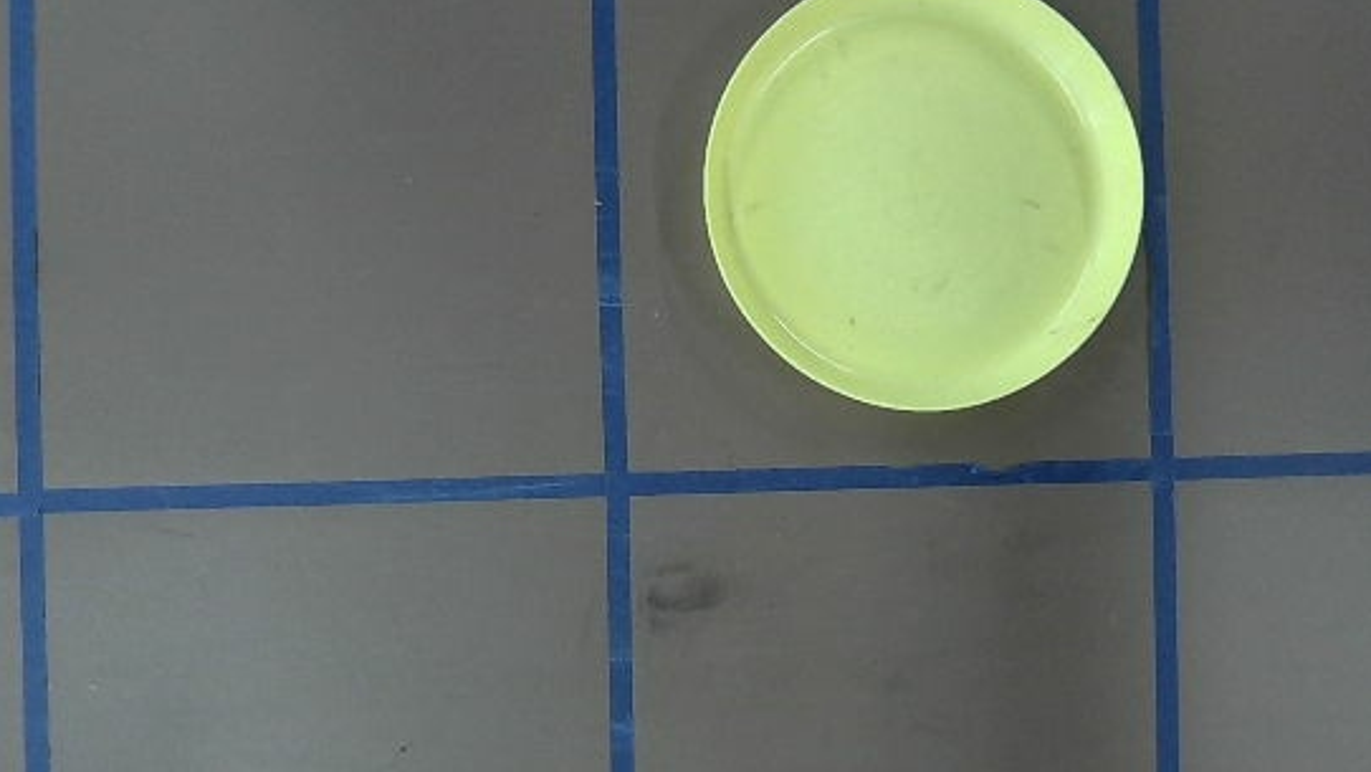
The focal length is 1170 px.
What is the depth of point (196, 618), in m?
0.494
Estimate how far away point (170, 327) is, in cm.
49.1
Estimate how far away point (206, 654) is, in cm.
49.4
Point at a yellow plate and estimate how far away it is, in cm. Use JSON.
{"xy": [924, 158], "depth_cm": 50.2}
